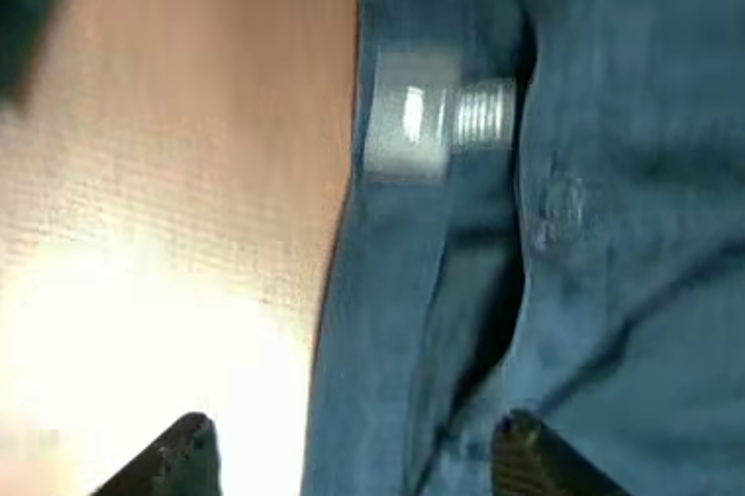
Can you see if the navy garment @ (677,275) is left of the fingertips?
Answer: no
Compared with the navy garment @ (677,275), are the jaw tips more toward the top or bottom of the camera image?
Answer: bottom
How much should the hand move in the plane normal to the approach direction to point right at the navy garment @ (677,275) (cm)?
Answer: right 12.0, down 5.2
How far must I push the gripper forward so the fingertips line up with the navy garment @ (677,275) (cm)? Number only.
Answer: 13.4
